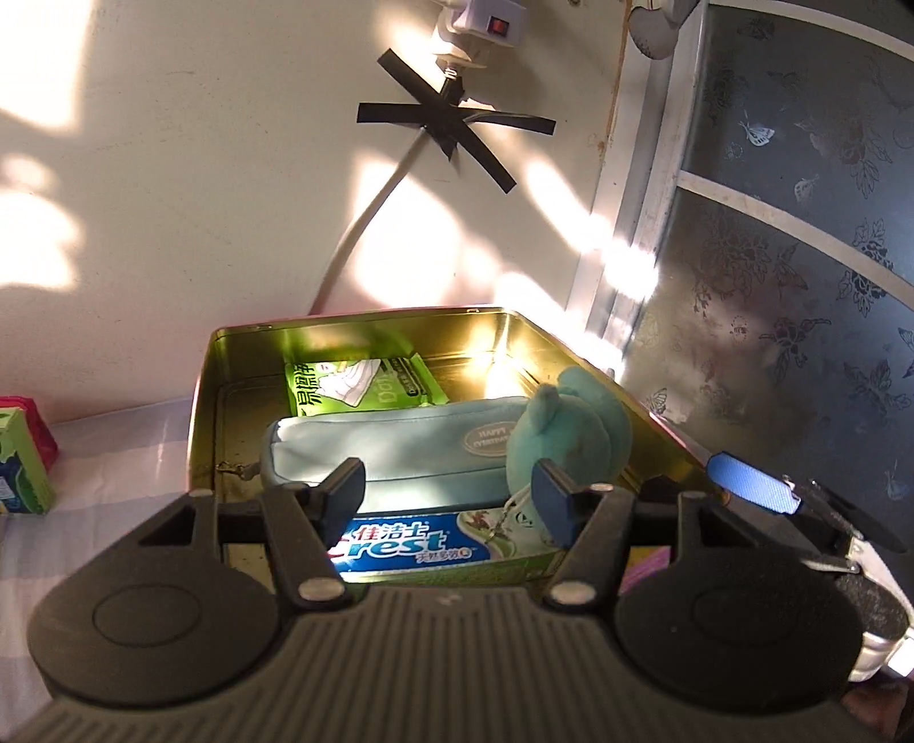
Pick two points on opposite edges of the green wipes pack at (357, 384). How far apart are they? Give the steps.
Physical size ≈ 12.9 cm
Opposite edges: (288, 390), (433, 379)
Size in pixels = √((433 - 288)² + (390 - 379)²) = 145 px
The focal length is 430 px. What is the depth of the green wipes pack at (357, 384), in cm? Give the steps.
Distance from the camera = focal length × physical size / size in pixels = 430 × 12.9 / 145 = 38.3 cm
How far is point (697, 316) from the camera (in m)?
0.484
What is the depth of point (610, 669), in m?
0.041
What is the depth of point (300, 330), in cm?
37.0
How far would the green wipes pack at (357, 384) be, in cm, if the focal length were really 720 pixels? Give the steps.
Distance from the camera = focal length × physical size / size in pixels = 720 × 12.9 / 145 = 64.1 cm
